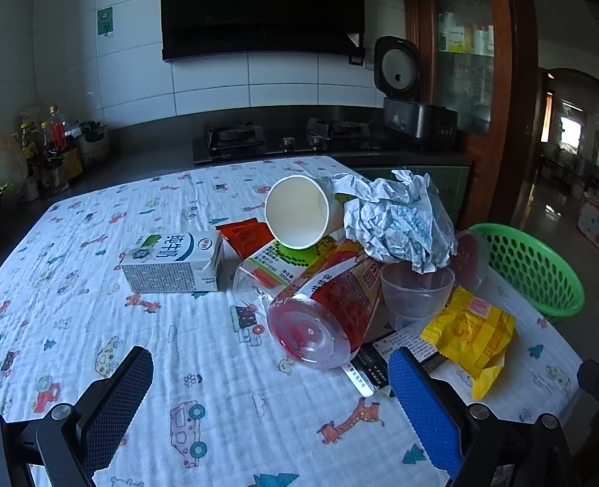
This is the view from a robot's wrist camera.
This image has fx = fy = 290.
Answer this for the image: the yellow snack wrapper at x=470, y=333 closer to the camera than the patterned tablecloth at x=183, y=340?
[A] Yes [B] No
A
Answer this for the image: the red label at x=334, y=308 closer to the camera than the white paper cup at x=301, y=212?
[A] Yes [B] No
A
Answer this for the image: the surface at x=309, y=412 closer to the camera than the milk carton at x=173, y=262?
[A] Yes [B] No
A
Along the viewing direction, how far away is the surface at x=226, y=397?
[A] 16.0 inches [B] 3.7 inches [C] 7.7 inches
C
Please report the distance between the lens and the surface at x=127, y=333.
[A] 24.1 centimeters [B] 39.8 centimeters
A
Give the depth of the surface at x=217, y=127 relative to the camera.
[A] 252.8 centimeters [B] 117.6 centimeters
B
